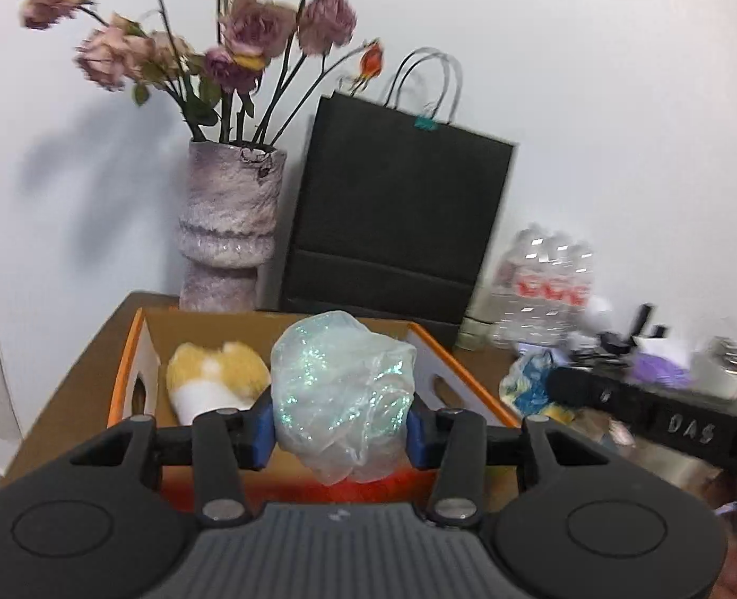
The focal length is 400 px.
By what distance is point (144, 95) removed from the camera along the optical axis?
31.0cm

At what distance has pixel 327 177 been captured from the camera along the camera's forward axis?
449mm

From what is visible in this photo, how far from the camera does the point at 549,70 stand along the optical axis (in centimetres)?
53.0

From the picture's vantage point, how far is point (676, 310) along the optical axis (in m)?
0.81

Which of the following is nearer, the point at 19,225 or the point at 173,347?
the point at 173,347

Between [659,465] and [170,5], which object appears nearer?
[659,465]

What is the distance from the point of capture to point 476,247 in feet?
1.66

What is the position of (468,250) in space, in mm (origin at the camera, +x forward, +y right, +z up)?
(507, 131, 64)

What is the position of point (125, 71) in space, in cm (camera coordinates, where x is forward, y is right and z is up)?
(25.8, -21.1, 20.3)

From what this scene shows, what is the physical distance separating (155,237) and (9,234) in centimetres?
30.2

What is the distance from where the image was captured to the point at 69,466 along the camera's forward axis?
5.8cm

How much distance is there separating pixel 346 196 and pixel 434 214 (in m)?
0.11

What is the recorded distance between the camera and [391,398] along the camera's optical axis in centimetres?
12.8

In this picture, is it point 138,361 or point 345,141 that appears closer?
point 138,361

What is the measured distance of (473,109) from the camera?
541mm

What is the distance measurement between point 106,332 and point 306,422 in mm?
420

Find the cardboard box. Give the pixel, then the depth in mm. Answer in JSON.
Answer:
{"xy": [127, 365], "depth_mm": 271}

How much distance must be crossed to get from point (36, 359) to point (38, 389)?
3.05 inches
